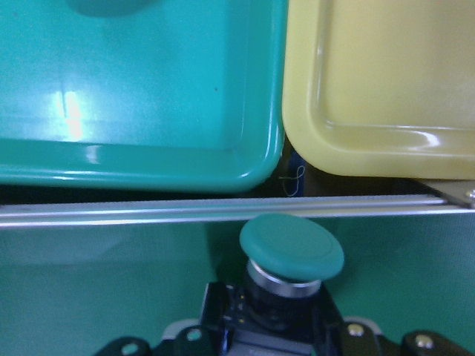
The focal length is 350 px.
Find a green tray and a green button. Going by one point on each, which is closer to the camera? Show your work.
Green tray: pixel (152, 94), depth: about 20.0 cm
Green button: pixel (291, 246), depth: about 12.6 cm
Compare the depths: 12.6 < 20.0
Answer: green button
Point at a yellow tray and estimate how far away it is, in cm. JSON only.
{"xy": [378, 103], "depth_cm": 20.3}
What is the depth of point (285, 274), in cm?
12.0
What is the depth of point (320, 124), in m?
0.188
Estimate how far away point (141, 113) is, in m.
0.203
